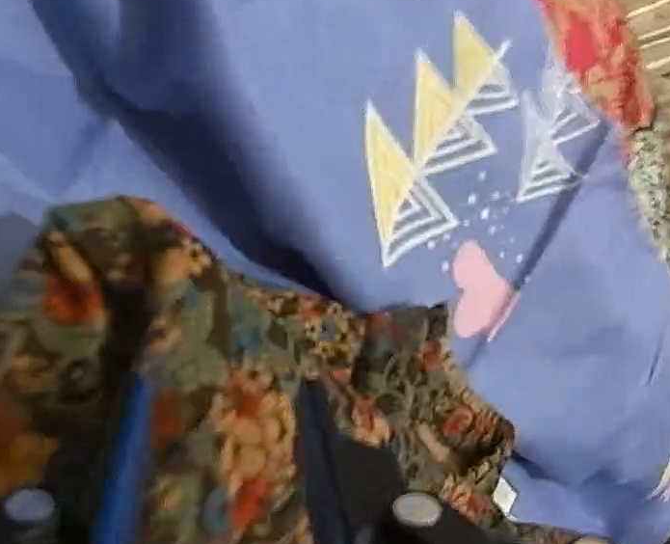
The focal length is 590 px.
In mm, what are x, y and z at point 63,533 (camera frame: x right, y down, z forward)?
(-36, 36, 70)

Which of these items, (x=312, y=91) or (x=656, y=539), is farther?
(x=656, y=539)

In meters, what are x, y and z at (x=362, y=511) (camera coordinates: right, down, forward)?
(0.005, 0.035, 0.083)

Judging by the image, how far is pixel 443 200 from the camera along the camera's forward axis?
33.0 cm

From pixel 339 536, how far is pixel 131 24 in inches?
7.78

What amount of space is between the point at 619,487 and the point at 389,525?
2.163ft

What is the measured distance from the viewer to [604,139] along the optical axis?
41.0 centimetres

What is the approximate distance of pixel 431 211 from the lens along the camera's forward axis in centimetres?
32.7

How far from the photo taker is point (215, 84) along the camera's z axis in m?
0.218

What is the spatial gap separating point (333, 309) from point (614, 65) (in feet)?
1.441

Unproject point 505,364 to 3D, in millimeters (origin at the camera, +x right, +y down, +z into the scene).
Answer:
(120, 63, 402)

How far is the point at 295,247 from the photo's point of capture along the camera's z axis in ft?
0.859

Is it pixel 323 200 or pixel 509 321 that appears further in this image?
pixel 509 321

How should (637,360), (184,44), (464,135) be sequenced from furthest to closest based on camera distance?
(637,360)
(464,135)
(184,44)

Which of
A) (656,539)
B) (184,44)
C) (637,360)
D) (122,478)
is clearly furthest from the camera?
(656,539)

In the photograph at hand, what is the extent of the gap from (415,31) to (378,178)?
81 millimetres

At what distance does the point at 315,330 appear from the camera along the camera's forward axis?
0.840ft

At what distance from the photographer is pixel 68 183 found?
0.205m

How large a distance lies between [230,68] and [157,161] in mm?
52

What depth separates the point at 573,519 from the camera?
24.13 inches

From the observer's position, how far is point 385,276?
301 mm

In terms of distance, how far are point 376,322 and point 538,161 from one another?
0.171m

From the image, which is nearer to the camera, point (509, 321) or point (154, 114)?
point (154, 114)
